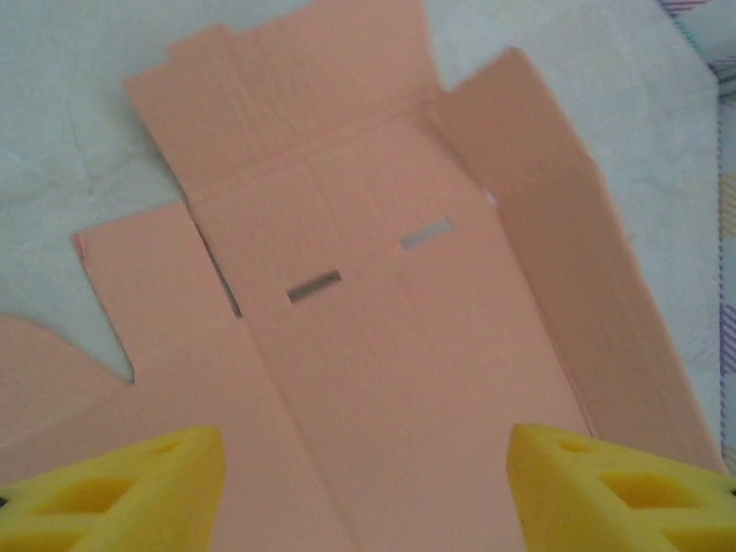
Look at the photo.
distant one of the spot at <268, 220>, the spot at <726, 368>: the spot at <726, 368>
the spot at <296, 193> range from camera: 178 mm
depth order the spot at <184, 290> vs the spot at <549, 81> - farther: the spot at <549, 81>
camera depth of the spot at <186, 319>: 152 mm
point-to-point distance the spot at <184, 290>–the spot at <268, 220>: 41 mm
